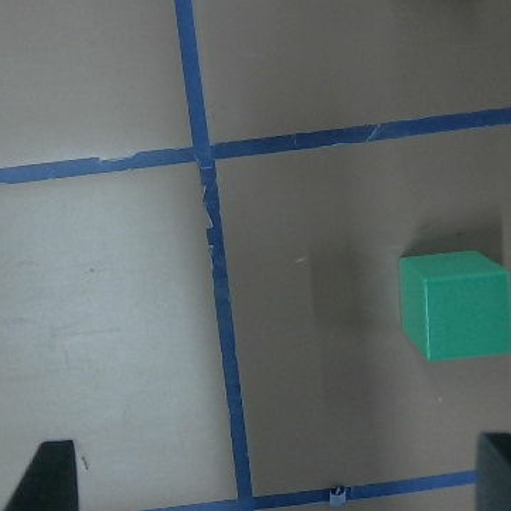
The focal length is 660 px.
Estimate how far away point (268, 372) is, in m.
0.43
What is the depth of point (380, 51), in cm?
39.0
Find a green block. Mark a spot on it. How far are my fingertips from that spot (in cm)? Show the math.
Where the fingertips would meet: pixel (271, 451), depth ≈ 16.0 cm
Green block: pixel (453, 295), depth ≈ 36.6 cm
Ahead = object depth - fingertip depth = 36.6 - 16.0 = 20.6 cm
Right of the fingertips ≈ 11.8 cm
Down from the fingertips ≈ -1.3 cm
Total distance = sqrt(ahead^2 + right^2 + down^2) = sqrt(20.6^2 + 11.8^2 + (-1.3)^2) = 23.8 cm
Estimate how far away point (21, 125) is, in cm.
39.2
